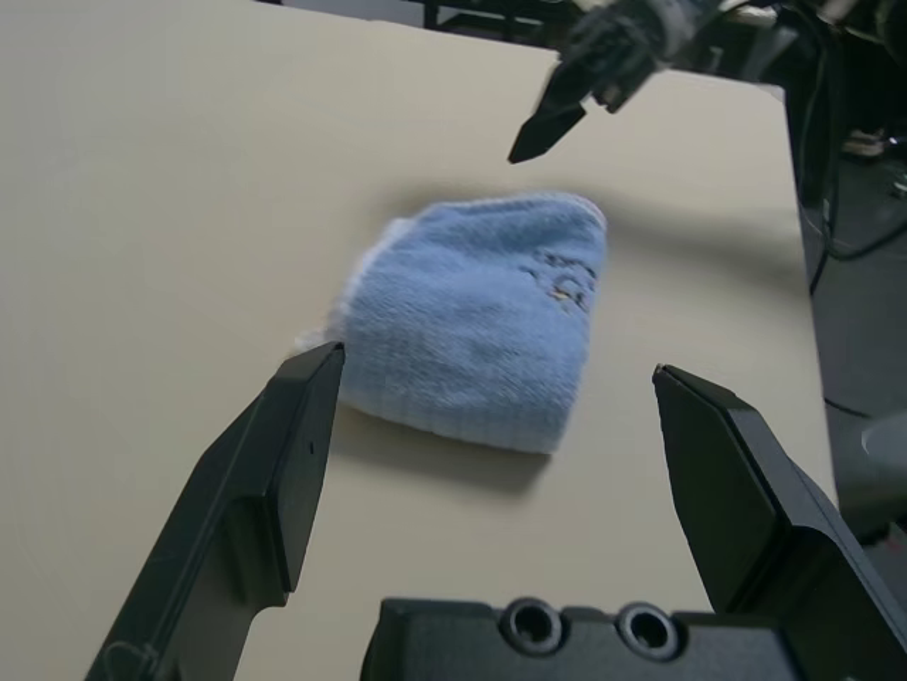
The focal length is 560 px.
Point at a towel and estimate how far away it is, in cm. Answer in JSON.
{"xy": [458, 318], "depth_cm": 27.6}
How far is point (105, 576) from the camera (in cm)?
21.9
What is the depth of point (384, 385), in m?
0.265
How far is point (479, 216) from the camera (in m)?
0.332
